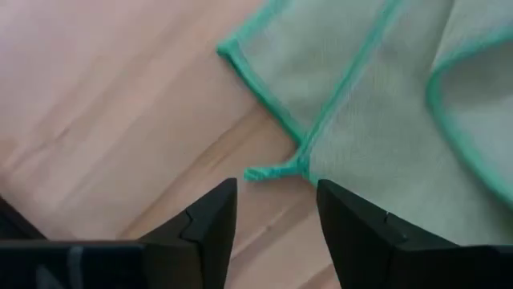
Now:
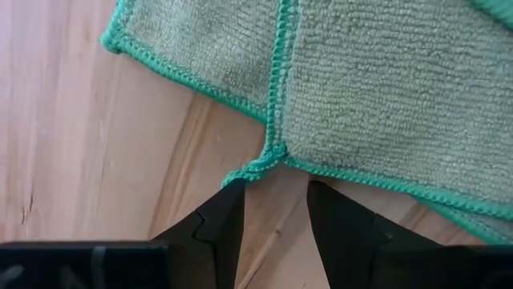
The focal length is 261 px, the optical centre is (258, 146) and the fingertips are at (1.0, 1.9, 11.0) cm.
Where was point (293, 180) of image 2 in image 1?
[297, 191]
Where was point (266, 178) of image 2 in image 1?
[276, 185]
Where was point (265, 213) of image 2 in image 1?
[262, 211]
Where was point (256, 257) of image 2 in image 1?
[243, 244]
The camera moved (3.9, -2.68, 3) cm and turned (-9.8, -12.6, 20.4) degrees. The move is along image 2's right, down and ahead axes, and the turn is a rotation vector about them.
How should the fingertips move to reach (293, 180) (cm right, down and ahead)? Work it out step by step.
In image 1: (297, 191)
Lens distortion: small
Corrected for the turn = (297, 191) rotated by (9.8, 12.6, -20.4) degrees = (363, 120)
Shift in x = 363 - 293 = 70 px
Pixels from centre = 363 - 258 = 105 px
Depth = (focal length * move right - pixels from centre * move ahead) / shift = (261 * 3.9 - 105 * 3) / 70 = (1017.9 - 315) / 70 = 702.9 / 70 = 10.0 cm
Right of the camera = (x - centre x) * depth / focal length = (293 - 258) * 10.0 / 261 = 1.3 cm
Down from the camera = (y - centre y) * depth / focal length = (180 - 146) * 10.0 / 261 = 1.3 cm
From the fingertips = (right, down, depth) - fingertips = (1.3, 1.3, 10.0) - (1.0, 1.9, 11.0) = (0.3, -0.6, -1.0) cm
If I closed now, would that point be between the fingertips? yes
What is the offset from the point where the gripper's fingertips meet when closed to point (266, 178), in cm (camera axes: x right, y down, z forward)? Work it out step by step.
In image 1: (276, 185)
Lens distortion: small
Corrected for the turn = (276, 185) rotated by (9.8, 12.6, -20.4) degrees = (339, 122)
Shift in x = 339 - 266 = 73 px
Pixels from centre = 339 - 258 = 81 px
Depth = (focal length * move right - pixels from centre * move ahead) / shift = (261 * 3.9 - 81 * 3) / 73 = (1017.9 - 243) / 73 = 774.9 / 73 = 10.6 cm
Right of the camera = (x - centre x) * depth / focal length = (266 - 258) * 10.6 / 261 = 0.3 cm
Down from the camera = (y - centre y) * depth / focal length = (178 - 146) * 10.6 / 261 = 1.3 cm
From the fingertips = (right, down, depth) - fingertips = (0.3, 1.3, 10.6) - (1.0, 1.9, 11.0) = (-0.7, -0.6, -0.4) cm
If I closed now, would that point be between the fingertips? yes
